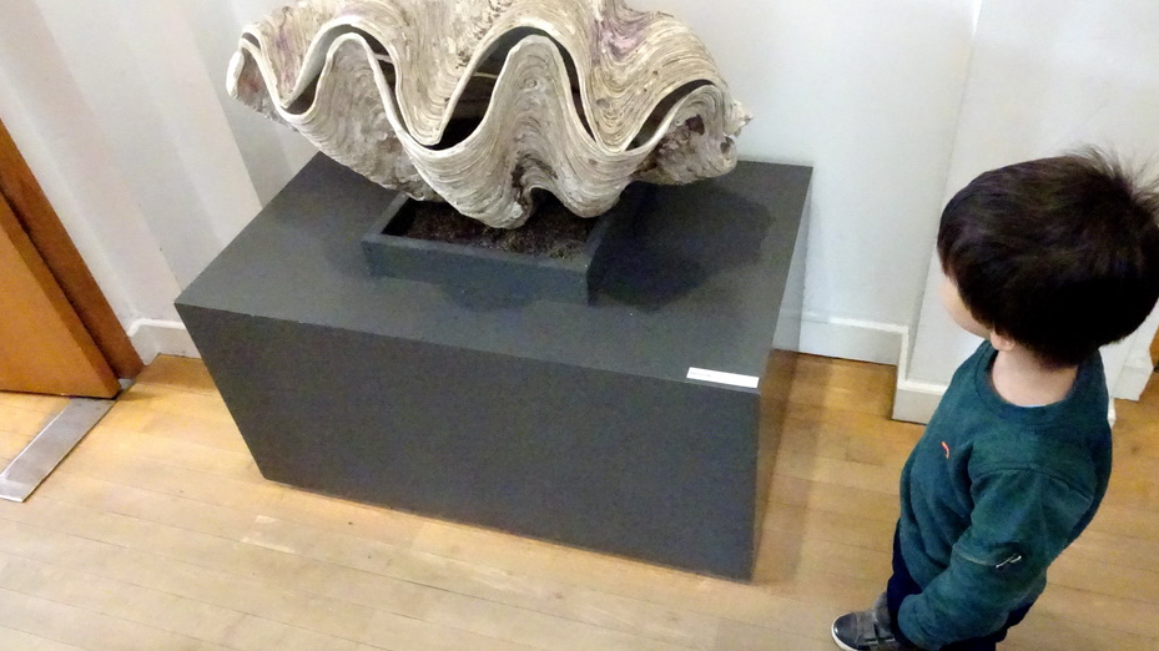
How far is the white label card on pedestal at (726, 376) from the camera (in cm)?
105.6
